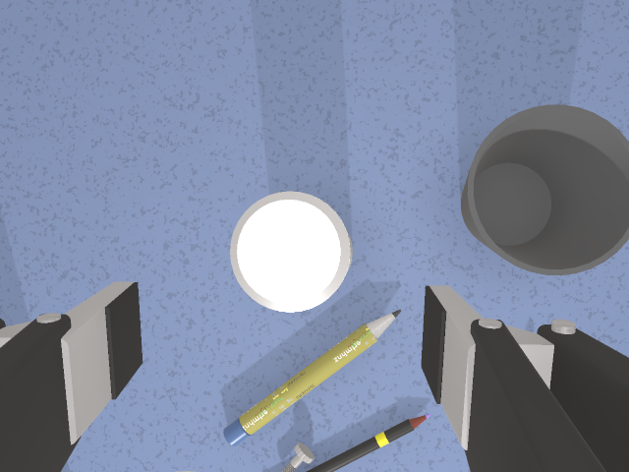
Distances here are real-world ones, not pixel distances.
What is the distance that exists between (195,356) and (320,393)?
0.09 meters

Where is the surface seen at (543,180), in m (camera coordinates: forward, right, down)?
(0.349, 0.150, -0.036)

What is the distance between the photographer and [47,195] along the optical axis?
1.247 ft

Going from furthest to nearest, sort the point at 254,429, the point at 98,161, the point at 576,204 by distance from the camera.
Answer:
the point at 98,161
the point at 254,429
the point at 576,204

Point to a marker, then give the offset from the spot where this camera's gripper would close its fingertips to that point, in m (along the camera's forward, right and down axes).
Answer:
(307, 380), offset (0.199, 0.004, 0.069)

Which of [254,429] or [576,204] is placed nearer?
[576,204]

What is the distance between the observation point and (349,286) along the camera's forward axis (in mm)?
361

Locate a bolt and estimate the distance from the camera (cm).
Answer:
(300, 457), 34.6 cm

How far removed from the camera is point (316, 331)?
1.187 feet

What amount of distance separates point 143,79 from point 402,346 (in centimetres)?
25.8

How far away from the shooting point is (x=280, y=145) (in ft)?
1.21

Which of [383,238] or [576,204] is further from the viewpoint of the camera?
[383,238]

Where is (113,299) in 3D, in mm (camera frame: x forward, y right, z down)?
(132, -50, 16)

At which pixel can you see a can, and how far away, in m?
[290,252], 0.230 m

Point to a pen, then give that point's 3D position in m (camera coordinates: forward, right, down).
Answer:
[370,444], at (0.349, 0.036, 0.137)

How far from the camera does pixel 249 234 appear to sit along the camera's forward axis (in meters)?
0.23

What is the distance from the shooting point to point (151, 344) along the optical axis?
1.216 ft

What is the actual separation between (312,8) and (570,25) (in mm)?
173

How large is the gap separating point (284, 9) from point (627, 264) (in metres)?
0.28

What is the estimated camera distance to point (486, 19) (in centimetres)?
35.9

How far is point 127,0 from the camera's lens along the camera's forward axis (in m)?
0.38

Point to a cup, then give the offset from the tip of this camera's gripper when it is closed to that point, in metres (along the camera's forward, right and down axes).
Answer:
[550, 190], offset (0.198, 0.162, -0.054)
